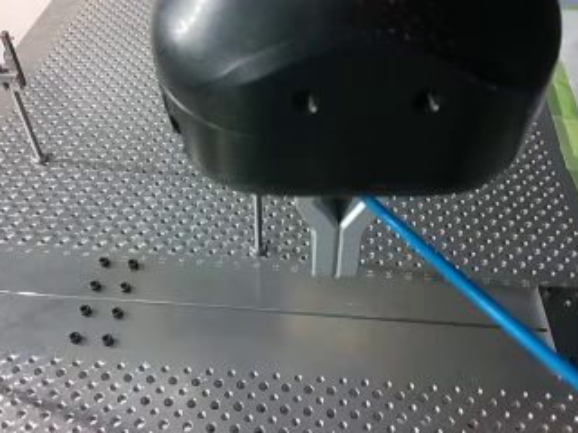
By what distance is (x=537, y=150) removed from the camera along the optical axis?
2.342ft

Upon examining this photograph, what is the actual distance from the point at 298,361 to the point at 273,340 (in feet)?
0.105

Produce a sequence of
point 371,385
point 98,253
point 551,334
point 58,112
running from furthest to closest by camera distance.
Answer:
point 58,112
point 98,253
point 551,334
point 371,385

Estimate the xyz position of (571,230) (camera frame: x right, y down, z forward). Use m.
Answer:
(0.318, 0.015, 0.619)

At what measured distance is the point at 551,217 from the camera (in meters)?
0.631

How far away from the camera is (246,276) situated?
56.4 centimetres

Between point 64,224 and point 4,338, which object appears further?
point 64,224

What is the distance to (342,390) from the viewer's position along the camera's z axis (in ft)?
1.576

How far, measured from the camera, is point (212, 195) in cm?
64.4

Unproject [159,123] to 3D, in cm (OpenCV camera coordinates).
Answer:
(-17.2, -12.4, 73.5)

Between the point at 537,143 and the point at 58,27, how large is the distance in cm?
74.6

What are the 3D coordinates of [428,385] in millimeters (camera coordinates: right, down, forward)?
(125, 150, 486)

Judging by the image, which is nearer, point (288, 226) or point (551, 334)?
point (551, 334)

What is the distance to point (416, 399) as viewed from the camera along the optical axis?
47.6 cm

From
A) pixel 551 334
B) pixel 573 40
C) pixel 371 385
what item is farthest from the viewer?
pixel 573 40

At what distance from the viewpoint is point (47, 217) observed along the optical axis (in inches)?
24.15

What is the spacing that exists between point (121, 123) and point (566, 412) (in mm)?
605

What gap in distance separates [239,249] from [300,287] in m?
0.082

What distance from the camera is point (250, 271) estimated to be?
569 millimetres

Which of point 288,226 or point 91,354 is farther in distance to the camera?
point 288,226

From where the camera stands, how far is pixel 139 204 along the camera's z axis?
63.1cm

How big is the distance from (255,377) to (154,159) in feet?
1.049

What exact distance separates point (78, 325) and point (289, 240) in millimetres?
228
